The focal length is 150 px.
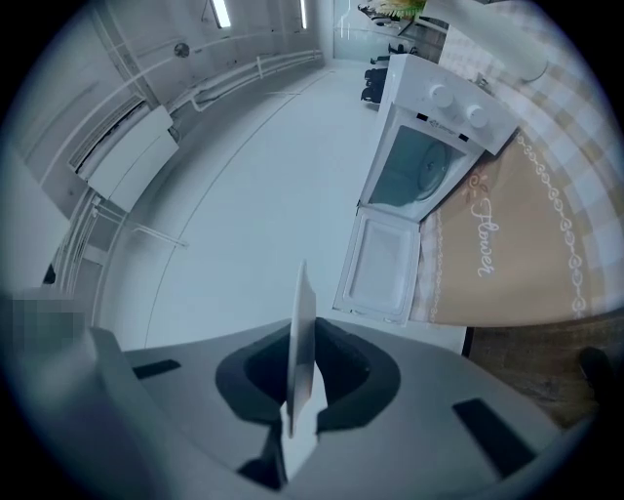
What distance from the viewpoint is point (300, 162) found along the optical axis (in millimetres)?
1067

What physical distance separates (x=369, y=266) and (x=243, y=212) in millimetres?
853

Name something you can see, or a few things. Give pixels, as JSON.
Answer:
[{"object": "plate", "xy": [304, 331]}]

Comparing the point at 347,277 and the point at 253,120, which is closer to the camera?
the point at 347,277

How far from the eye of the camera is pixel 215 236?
2.859 feet

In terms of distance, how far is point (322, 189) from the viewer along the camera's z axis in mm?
954

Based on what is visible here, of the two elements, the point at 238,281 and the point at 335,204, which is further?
the point at 335,204

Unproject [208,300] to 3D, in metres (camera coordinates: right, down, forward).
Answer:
(-0.601, 0.309, 0.730)

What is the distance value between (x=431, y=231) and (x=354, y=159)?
940mm

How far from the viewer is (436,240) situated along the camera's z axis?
35.9 centimetres

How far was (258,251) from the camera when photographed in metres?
0.82

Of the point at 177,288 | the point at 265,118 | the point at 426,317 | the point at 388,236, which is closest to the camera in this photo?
the point at 426,317

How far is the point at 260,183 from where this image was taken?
1011 millimetres

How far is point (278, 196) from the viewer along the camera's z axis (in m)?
0.95

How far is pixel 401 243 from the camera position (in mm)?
445

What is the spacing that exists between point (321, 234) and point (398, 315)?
571mm

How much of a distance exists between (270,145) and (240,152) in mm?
301

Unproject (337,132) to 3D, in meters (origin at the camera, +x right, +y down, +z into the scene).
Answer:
(0.264, -1.135, 1.222)
